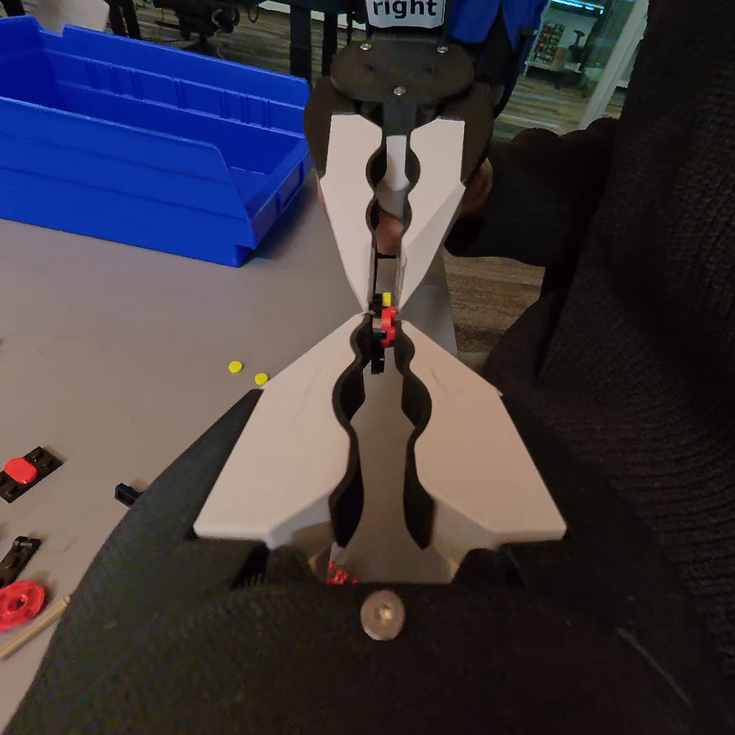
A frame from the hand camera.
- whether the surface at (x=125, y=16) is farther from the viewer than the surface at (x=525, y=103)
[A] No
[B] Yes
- [A] No
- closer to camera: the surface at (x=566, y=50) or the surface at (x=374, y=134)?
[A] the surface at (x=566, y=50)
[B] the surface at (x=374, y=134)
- [B] the surface at (x=374, y=134)
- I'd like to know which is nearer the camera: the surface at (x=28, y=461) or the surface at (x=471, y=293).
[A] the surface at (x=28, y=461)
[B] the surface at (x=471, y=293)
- [A] the surface at (x=28, y=461)
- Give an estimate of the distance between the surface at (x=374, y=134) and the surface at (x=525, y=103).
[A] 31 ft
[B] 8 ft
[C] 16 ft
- [C] 16 ft
